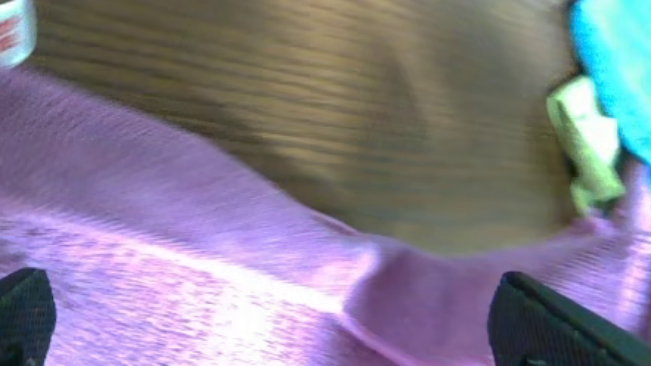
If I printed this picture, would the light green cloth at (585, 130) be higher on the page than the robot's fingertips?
yes
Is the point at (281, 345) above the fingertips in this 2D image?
no
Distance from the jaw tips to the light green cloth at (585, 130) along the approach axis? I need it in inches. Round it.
9 inches
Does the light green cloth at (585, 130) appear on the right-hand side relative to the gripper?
yes
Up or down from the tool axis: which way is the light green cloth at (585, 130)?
down
